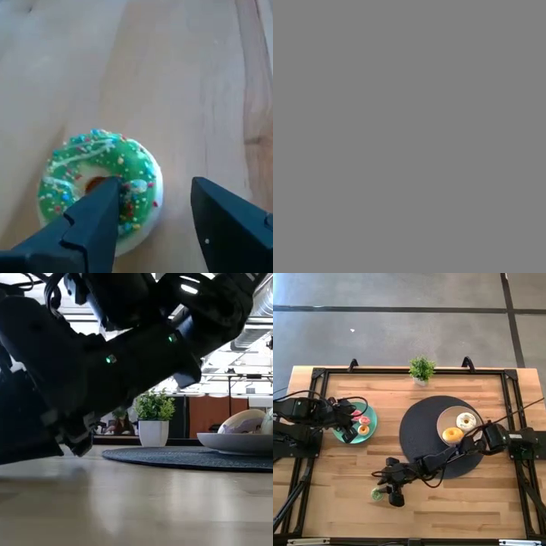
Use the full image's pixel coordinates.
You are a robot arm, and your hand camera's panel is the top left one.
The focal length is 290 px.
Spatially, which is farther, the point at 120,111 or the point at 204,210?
the point at 120,111

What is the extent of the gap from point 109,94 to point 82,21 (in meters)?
0.086

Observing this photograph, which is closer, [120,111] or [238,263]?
[238,263]

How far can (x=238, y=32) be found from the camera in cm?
16.4

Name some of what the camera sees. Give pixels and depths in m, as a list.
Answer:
- green-iced donut (136, 166): 0.111 m

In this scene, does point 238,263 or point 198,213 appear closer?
point 238,263

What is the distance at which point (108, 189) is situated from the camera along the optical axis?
92 millimetres

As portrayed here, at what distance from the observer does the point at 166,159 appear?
0.127 meters

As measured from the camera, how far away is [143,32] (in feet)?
0.610

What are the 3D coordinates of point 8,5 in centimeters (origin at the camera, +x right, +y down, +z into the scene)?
(-11.7, -11.9, 26.4)

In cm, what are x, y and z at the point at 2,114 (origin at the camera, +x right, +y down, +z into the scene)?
(-8.0, -1.3, 17.4)

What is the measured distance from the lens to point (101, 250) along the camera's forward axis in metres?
0.074

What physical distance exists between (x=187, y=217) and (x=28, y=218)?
69mm

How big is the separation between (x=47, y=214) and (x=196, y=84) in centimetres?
9.4

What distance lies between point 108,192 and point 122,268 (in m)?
0.034

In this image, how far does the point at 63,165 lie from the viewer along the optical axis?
118 mm

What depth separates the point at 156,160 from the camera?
12.8cm

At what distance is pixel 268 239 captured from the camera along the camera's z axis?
62 mm
